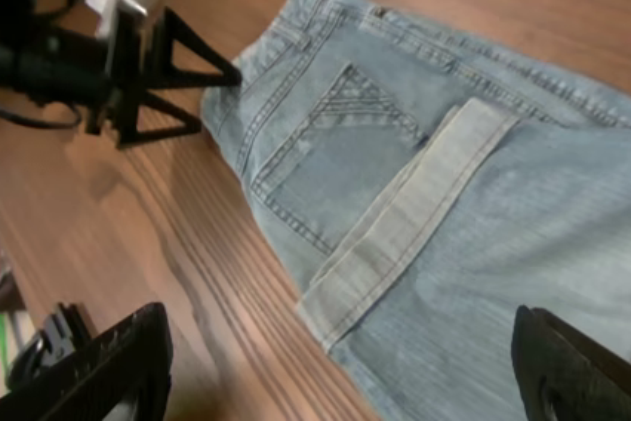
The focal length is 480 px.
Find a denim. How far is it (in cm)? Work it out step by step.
Position in the image: (470, 186)
Edges: (364, 393), (508, 49)
Apparent span = sqrt((508 - 364)^2 + (393 - 49)^2) = 373 px
Real span: about 26.0 cm
Distance = focal length * real span / apparent span = 480 * 26.0 / 373 = 33.5 cm
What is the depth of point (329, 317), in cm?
33.3
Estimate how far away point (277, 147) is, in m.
0.39
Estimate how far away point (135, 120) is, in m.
0.42
